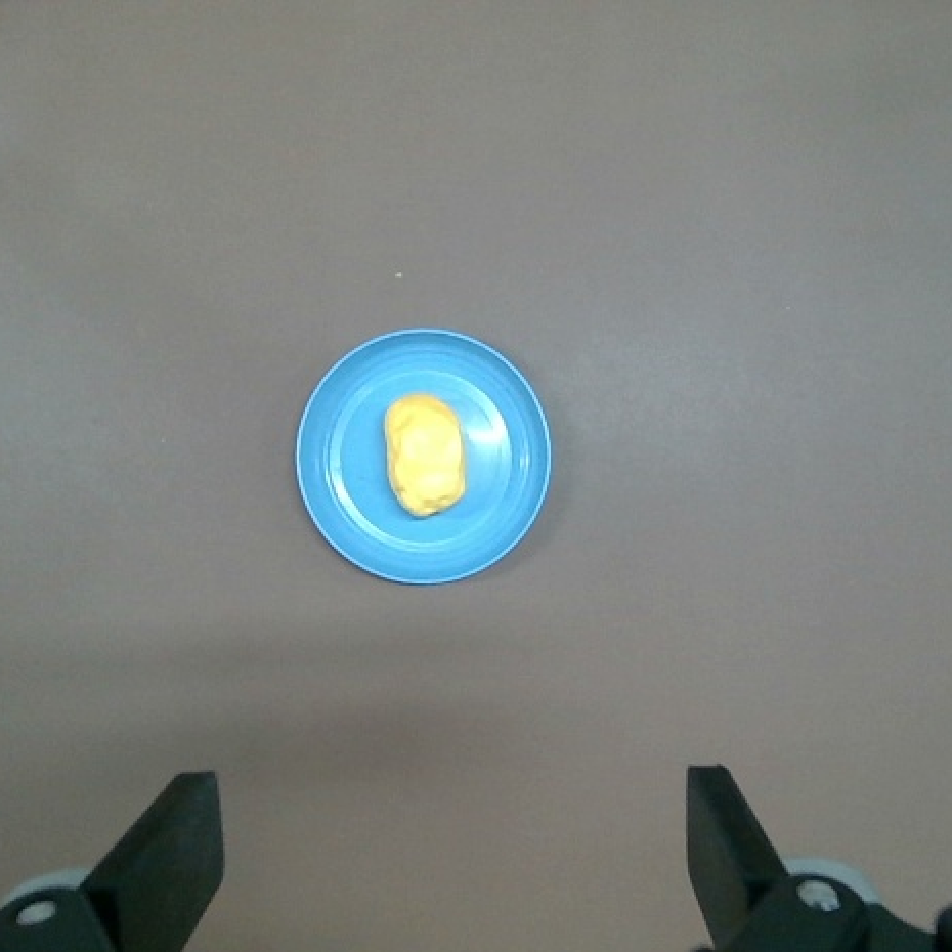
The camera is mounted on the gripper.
Input: Width across the potato seen at x=424, y=453, please. In centimetres, please. Format: JSON
Output: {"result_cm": 5.8}
Input: Need to know how long the potato seen at x=424, y=453 is before moving on. In centimetres, please. Format: JSON
Output: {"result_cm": 9.3}
